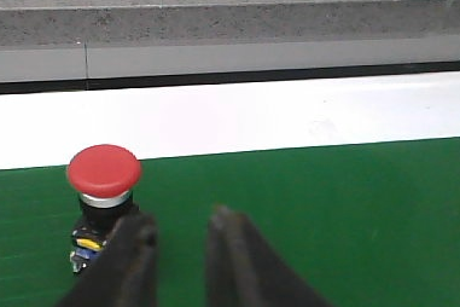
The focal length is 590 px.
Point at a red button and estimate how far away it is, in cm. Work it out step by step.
Pixel: (102, 172)
Endpoints: (67, 171), (140, 171)
Size in pixels = 140 − 67 = 73 px
True size ≈ 4.1 cm
Depth = focal length × true size / size in pixels = 590 × 4.1 / 73 = 33.1 cm
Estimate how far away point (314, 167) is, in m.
0.428
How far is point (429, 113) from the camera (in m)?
0.602
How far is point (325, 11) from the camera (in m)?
0.593
